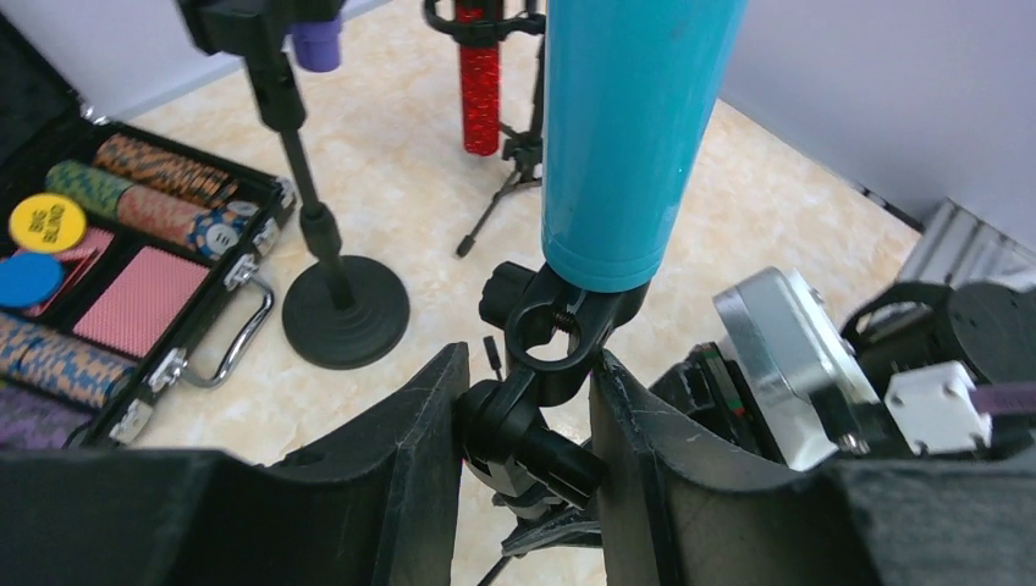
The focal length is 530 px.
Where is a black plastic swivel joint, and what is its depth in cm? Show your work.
Pixel: (534, 305)
Edge pixels: (517, 493), (566, 282)
Span in the image = sqrt((566 - 517)^2 + (493 - 282)^2) = 217 px
Actual span ≈ 5.1 cm
Distance = focal length * actual span / span in the image = 530 * 5.1 / 217 = 12.5 cm
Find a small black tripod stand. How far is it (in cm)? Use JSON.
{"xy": [523, 145], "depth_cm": 51.2}
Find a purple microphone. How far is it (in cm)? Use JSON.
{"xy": [314, 36], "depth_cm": 26.4}
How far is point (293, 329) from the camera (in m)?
0.45
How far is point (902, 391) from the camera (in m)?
0.20
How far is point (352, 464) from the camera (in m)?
0.07
